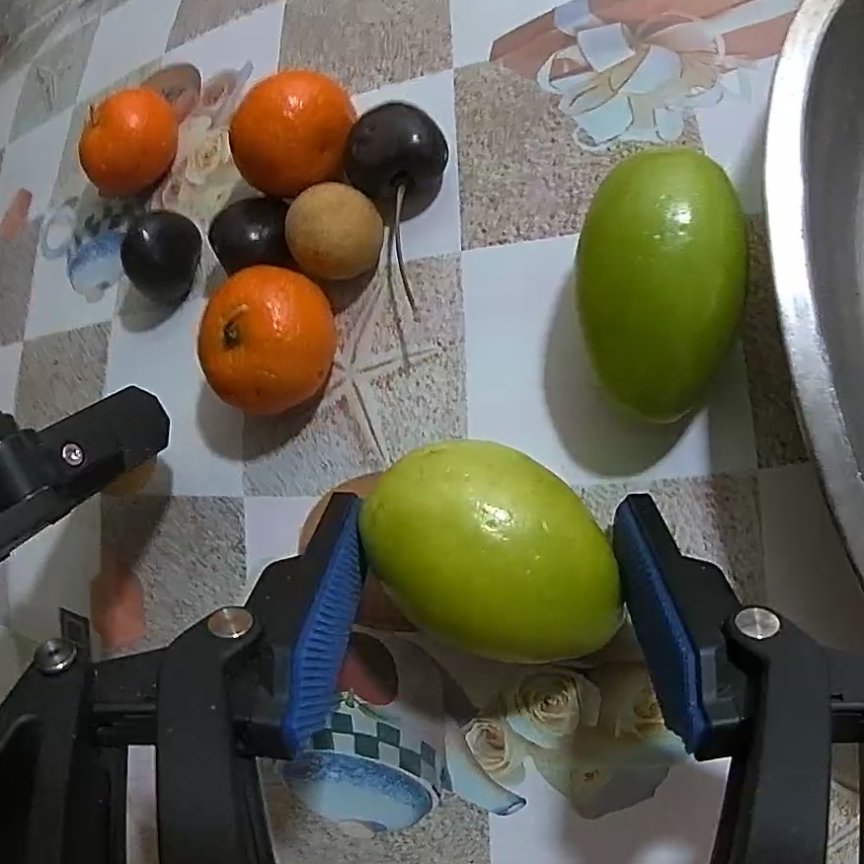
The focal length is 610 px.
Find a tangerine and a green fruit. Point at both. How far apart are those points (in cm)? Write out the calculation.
Tangerine: pixel (267, 331), depth ≈ 13.4 cm
Green fruit: pixel (486, 549), depth ≈ 9.6 cm
Gap in the image plane ≈ 6.3 cm
Depth gap = 13.4 − 9.6 = 3.8 cm
Total distance = √(gap in the image plane² + depth gap²) = √(6.3² + 3.8²) = 7.4 cm
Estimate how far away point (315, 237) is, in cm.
14.4
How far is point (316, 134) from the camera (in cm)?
14.8
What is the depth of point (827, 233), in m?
0.11
